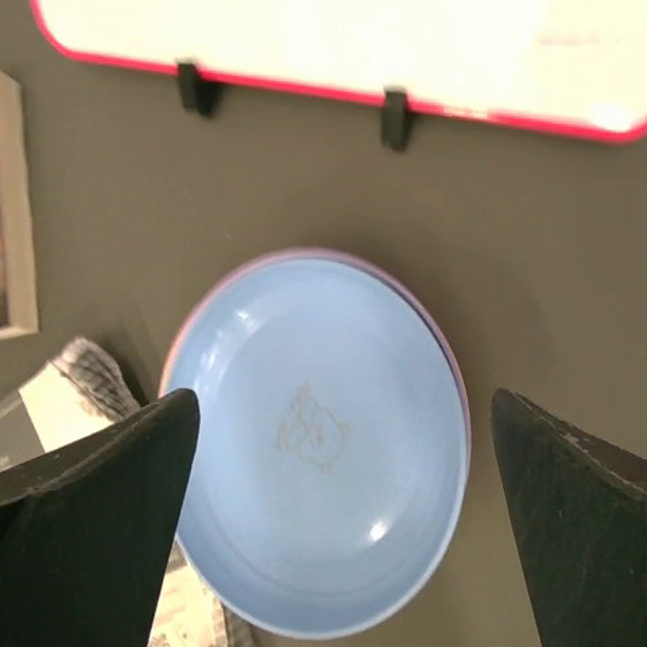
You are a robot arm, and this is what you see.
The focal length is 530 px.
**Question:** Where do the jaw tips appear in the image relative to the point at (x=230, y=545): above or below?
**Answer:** above

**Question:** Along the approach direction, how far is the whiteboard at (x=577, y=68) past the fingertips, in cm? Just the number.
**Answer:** 18.5

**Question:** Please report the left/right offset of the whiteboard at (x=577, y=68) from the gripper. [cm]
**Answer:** 11.4 right

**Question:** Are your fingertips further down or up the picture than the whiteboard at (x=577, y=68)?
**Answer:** down

